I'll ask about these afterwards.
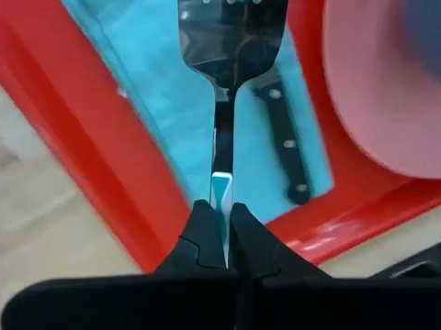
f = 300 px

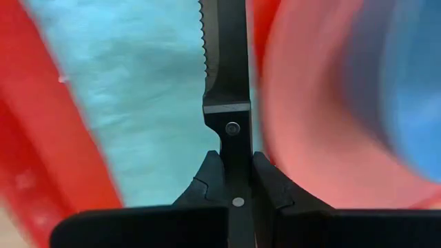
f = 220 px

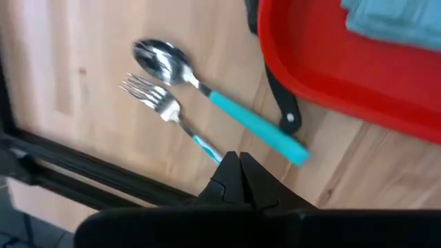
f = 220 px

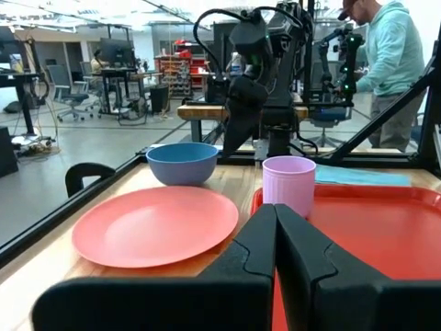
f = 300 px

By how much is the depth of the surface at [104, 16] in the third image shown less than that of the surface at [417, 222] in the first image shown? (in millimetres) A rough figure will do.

85 mm

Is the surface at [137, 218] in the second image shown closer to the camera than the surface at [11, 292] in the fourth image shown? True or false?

True

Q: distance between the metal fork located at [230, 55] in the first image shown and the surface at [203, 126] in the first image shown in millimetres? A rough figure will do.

About 115 mm

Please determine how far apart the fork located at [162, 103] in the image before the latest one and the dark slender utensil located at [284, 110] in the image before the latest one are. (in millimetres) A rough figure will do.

About 123 mm

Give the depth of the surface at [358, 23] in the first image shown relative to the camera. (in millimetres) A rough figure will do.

About 210 mm

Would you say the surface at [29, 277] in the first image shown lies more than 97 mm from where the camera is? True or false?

True

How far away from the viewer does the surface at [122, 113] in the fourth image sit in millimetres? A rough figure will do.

About 5367 mm

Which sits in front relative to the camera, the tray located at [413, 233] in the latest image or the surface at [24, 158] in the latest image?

The tray located at [413, 233] in the latest image

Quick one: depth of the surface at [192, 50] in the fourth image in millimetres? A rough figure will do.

About 5099 mm

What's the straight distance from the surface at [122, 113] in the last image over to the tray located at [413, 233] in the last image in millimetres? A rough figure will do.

About 5413 mm

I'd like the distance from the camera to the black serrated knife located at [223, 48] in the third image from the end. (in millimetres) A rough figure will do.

About 89 mm

